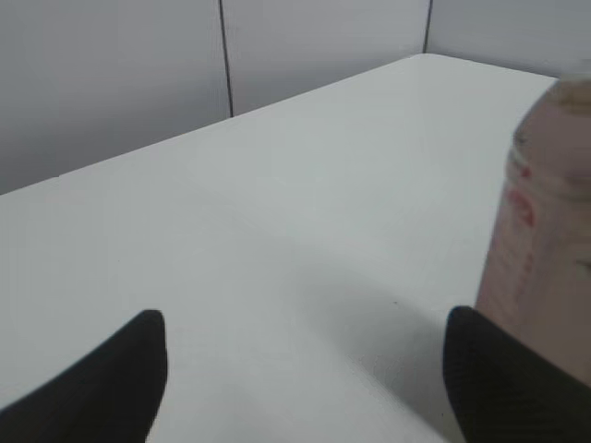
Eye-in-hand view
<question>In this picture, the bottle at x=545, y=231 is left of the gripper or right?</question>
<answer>The answer is right.</answer>
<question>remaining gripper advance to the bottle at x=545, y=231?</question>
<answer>The bottle at x=545, y=231 is 3.9 cm ahead.</answer>
